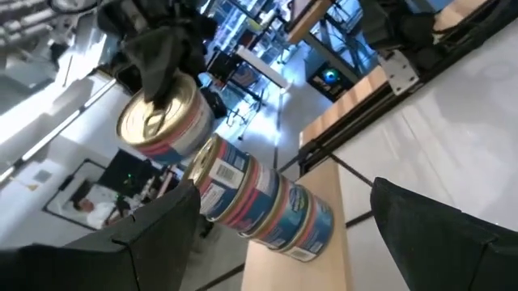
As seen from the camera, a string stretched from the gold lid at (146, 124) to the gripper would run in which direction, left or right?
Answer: right
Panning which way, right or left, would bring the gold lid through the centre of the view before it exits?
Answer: left
